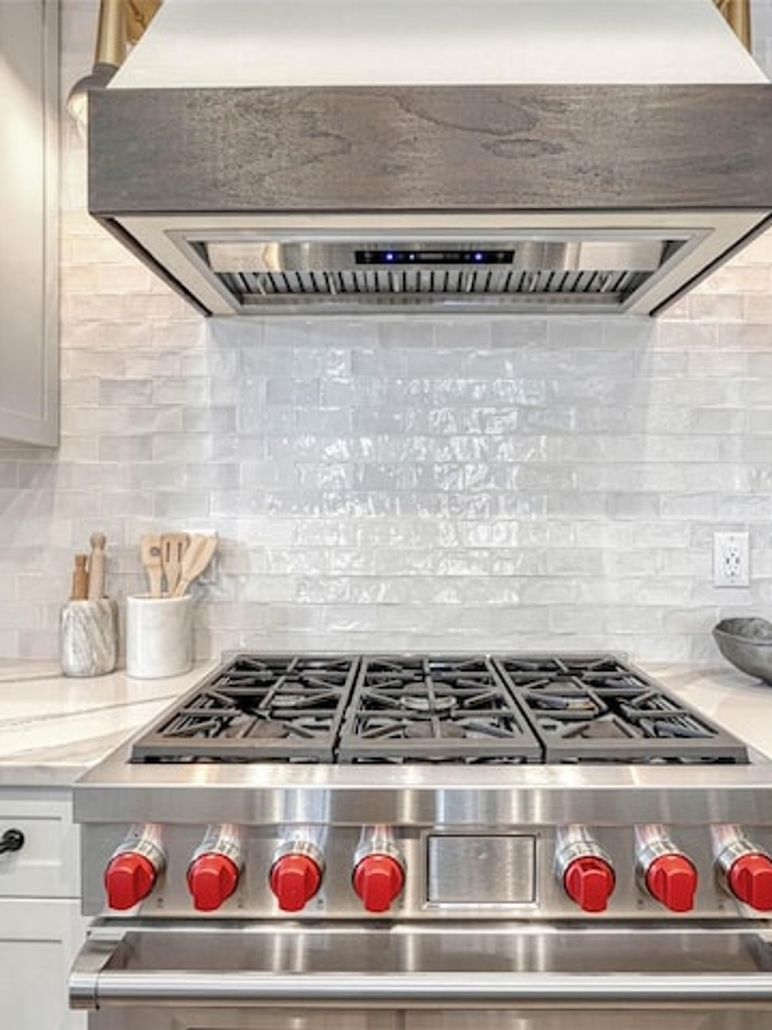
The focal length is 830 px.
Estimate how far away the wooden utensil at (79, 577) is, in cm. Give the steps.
Edge pixels: (81, 553), (79, 601)
Real size: about 10.6 cm
Apparent size = sqrt((81 - 79)^2 + (601 - 553)^2) = 48 px
Depth = focal length * real size / apparent size = 830 * 10.6 / 48 = 183.3 cm
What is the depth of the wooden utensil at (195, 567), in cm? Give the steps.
Edge pixels: (206, 533), (178, 596)
Real size: about 15.4 cm
Apparent size = sqrt((206 - 178)^2 + (596 - 533)^2) = 69 px
Depth = focal length * real size / apparent size = 830 * 15.4 / 69 = 185.2 cm
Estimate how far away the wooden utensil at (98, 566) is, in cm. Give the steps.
Edge pixels: (97, 532), (96, 600)
Real size: about 15.3 cm
Apparent size = sqrt((97 - 96)^2 + (600 - 532)^2) = 68 px
Depth = focal length * real size / apparent size = 830 * 15.3 / 68 = 186.8 cm
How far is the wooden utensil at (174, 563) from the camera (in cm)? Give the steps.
Edge pixels: (175, 532), (175, 596)
Real size: about 14.3 cm
Apparent size = 596 - 532 = 64 px
Depth = focal length * real size / apparent size = 830 * 14.3 / 64 = 185.5 cm
